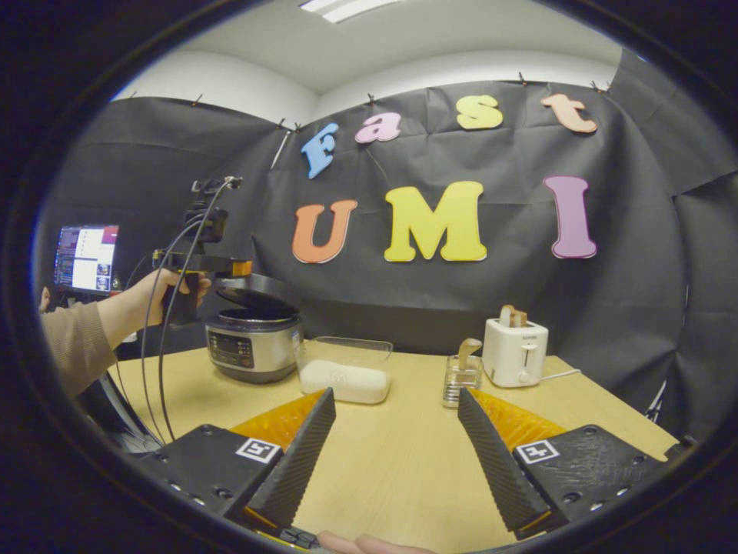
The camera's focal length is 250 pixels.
[request] I need to know which is nearer the camera, the spot at pixel <289, 320> or the spot at pixel <281, 189>.
[reply] spot at pixel <289, 320>
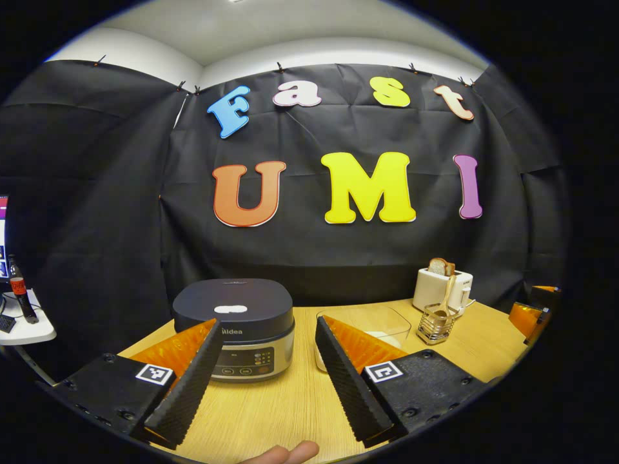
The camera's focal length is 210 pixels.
[request] I need to know which is nearer the camera, the spot at pixel <261, 373> or the spot at pixel <207, 134>.
[reply] spot at pixel <261, 373>
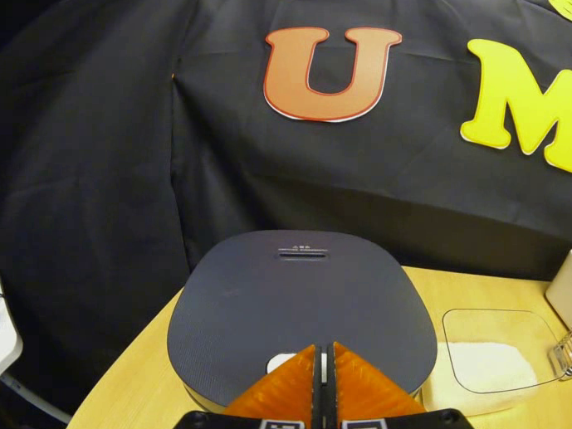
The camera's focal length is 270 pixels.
[request] I need to know which is nearer the camera, the spot at pixel <497, 191> or the spot at pixel <495, 339>.
[reply] spot at pixel <495, 339>
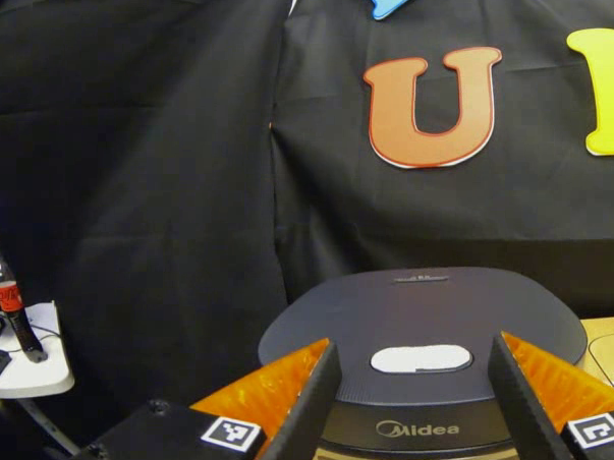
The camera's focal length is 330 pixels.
[request] I need to know which is nearer the camera, the spot at pixel <340, 135> or the spot at pixel <303, 266>.
[reply] spot at pixel <340, 135>
